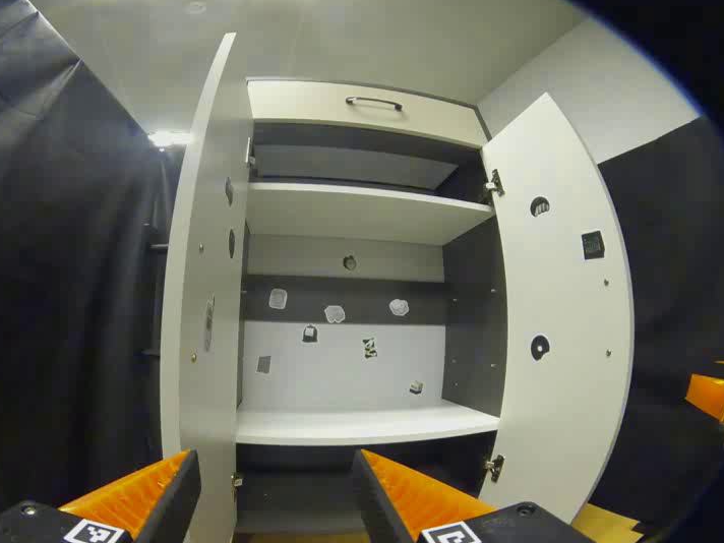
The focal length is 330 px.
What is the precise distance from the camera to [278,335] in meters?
0.692

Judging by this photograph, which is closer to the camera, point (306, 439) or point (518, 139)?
point (306, 439)

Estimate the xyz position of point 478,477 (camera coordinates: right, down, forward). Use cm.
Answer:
(25.9, 42.4, 48.0)

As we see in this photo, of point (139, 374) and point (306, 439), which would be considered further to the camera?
point (139, 374)

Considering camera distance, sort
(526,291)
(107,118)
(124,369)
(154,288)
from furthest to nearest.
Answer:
(154,288)
(124,369)
(107,118)
(526,291)

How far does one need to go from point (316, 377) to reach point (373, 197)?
454 mm

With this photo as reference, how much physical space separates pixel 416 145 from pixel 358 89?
18.2 centimetres

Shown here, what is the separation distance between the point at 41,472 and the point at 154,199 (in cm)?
104.8

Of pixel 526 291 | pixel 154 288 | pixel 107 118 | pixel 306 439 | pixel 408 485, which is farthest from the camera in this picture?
pixel 154 288

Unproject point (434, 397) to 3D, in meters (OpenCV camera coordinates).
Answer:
(0.198, 0.344, 0.747)

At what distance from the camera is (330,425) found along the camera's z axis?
494 millimetres

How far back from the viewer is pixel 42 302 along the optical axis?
1.365 ft

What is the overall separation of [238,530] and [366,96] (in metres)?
0.937

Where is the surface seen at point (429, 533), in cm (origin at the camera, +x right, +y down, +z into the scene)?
(2.8, 8.4, 6.5)

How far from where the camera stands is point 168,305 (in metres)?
0.169

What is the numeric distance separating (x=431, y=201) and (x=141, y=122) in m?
1.058

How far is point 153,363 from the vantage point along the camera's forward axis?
0.816 metres

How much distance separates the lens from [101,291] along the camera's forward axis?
2.200 feet

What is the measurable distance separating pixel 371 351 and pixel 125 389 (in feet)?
2.399

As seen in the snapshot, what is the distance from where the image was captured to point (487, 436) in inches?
20.02

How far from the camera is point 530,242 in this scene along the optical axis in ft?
1.608

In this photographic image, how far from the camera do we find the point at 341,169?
29.39 inches

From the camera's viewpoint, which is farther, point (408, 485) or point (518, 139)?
point (518, 139)
